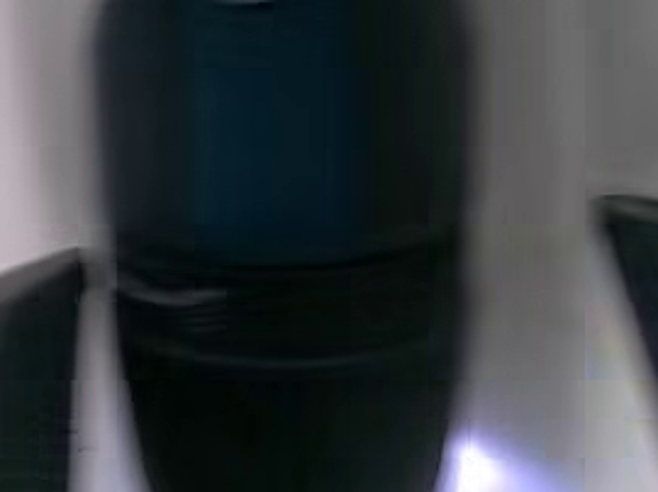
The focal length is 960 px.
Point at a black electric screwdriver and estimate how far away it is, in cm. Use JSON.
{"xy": [281, 57], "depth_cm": 9.0}
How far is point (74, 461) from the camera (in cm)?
10.0
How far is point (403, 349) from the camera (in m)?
0.10
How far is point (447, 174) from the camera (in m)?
0.10
